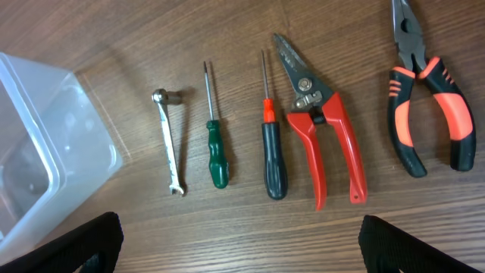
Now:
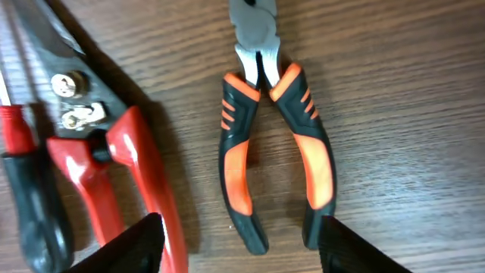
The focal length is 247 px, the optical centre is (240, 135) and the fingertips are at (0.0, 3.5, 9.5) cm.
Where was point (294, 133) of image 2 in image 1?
[439, 94]
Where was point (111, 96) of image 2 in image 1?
[325, 88]
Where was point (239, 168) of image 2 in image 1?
[404, 117]
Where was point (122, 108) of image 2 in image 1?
[330, 93]
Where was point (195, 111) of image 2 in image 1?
[368, 93]
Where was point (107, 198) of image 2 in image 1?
[317, 146]
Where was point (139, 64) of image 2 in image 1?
[336, 72]
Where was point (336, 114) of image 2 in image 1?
[465, 86]
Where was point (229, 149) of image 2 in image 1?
[397, 106]
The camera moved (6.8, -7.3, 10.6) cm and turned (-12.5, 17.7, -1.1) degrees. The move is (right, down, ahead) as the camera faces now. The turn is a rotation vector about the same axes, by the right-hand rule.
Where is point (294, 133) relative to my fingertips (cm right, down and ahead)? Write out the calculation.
Same point in image 1: (439, 94)
Lens distortion: small
Corrected for the turn = (439, 94) rotated by (12.5, -17.7, 1.1) degrees = (343, 50)
Shift in y = 50 - 133 = -83 px
Pixels from centre = 50 - 135 = -85 px
Depth = (focal length * move down - pixels from centre * move ahead) / shift = (247 * (-7.3) - (-85) * 10.6) / (-83) = (-1803.1 - (-901)) / (-83) = -902.1 / (-83) = 10.9 cm
Right of the camera = (x - centre x) * depth / focal length = (294 - 240) * 10.9 / 247 = 2.4 cm
Down from the camera = (y - centre y) * depth / focal length = (133 - 135) * 10.9 / 247 = -0.1 cm
Offset = (right, down, depth) - fingertips = (2.4, -0.1, 10.9) - (0.0, 3.5, 9.5) = (2.4, -3.6, 1.4) cm
Between the fingers? no
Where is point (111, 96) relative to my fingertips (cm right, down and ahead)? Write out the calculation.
Same point in image 1: (325, 88)
Lens distortion: small
Corrected for the turn = (325, 88) rotated by (12.5, -17.7, 1.1) degrees = (249, 34)
Shift in x = 249 - 111 = 138 px
Pixels from centre = 249 - 240 = 9 px
Depth = (focal length * move right - pixels from centre * move ahead) / shift = (247 * 6.8 - 9 * 10.6) / 138 = (1679.6 - 95.4) / 138 = 1584.2 / 138 = 11.5 cm
Right of the camera = (x - centre x) * depth / focal length = (111 - 240) * 11.5 / 247 = -6.0 cm
Down from the camera = (y - centre y) * depth / focal length = (96 - 135) * 11.5 / 247 = -1.8 cm
Offset = (right, down, depth) - fingertips = (-6.0, -1.8, 11.5) - (0.0, 3.5, 9.5) = (-6.0, -5.3, 2.0) cm
Between the fingers? no
